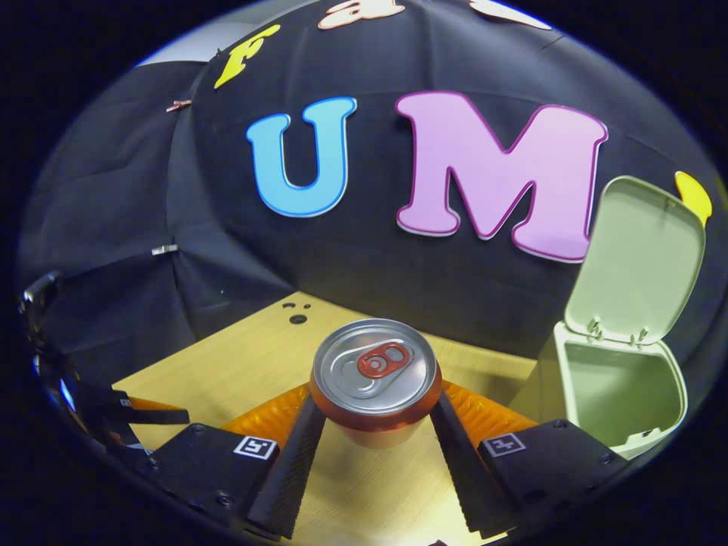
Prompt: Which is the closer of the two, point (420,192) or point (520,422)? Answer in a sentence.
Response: Between point (420,192) and point (520,422), the one that comes first in depth is point (520,422).

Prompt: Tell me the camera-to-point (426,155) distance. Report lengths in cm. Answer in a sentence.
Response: The camera sees point (426,155) at a depth of 35.0 centimeters.

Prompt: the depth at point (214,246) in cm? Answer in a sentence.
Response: From where the picture was taken, point (214,246) is about 75.1 centimeters away.

